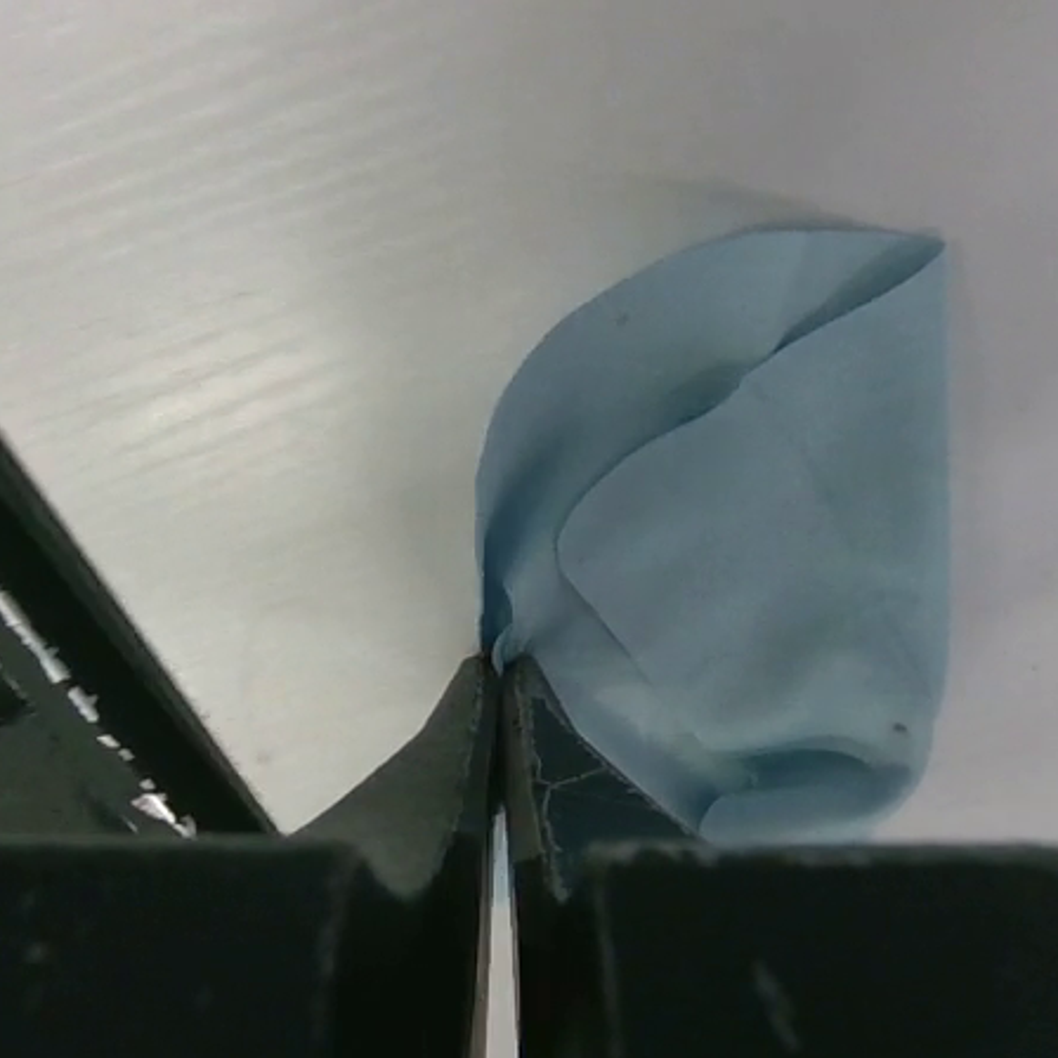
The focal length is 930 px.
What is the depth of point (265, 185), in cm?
11.0
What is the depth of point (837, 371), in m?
0.122
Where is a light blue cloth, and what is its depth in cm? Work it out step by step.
Location: (714, 473)
Edge pixels: (478, 540), (945, 534)
Size in the image = sqrt((945 - 478)**2 + (540 - 534)**2) = 467 px
Physical size ~ 6.9 cm
Depth = focal length * physical size / size in the image = 930 * 6.9 / 467 = 13.7 cm
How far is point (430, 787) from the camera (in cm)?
9.2
